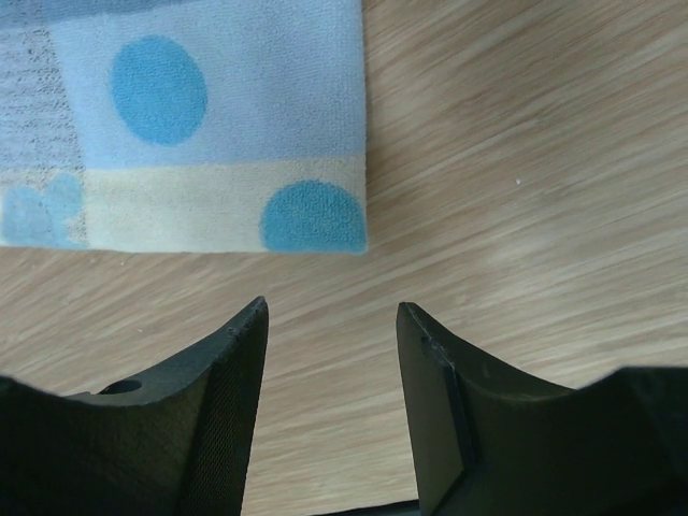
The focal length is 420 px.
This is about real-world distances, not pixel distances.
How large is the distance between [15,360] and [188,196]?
0.219 meters

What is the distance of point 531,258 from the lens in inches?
6.87

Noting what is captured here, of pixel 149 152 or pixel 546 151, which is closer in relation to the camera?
pixel 546 151

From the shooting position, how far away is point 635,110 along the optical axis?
0.147m

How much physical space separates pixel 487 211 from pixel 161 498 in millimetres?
150

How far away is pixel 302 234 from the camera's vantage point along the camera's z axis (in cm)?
18.3

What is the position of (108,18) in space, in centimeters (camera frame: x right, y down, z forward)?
(-9.7, -9.9, 17.0)

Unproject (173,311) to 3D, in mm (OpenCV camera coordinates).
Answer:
(-97, 29, 238)

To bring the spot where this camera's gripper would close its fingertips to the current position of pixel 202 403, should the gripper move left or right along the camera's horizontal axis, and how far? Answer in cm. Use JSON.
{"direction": "left", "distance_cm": 2.2}

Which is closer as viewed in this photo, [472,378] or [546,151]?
[472,378]

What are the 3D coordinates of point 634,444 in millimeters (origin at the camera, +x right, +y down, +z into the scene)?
(26, 16, 37)

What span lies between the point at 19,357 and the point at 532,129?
13.69 inches

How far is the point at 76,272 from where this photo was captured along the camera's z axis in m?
0.248

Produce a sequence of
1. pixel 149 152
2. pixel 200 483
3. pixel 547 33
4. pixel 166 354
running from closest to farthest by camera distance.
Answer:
pixel 200 483, pixel 547 33, pixel 149 152, pixel 166 354

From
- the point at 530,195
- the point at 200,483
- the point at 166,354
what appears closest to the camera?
the point at 200,483

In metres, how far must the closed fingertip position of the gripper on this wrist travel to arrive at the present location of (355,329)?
0.063

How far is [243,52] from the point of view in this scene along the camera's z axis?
0.526 ft

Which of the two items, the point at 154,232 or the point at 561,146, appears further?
the point at 154,232

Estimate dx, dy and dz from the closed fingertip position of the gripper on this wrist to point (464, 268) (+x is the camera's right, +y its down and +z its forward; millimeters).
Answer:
(56, -15, 34)

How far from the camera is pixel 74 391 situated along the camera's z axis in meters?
0.289

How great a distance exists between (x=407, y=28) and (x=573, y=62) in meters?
0.060

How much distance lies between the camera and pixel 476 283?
0.185 metres

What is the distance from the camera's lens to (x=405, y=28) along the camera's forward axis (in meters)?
0.157

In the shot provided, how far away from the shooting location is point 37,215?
21.0 centimetres

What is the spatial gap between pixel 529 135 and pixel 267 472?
241 millimetres

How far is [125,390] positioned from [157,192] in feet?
0.455

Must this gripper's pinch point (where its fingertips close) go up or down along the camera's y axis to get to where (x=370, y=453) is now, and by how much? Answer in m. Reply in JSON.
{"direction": "down", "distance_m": 0.090}
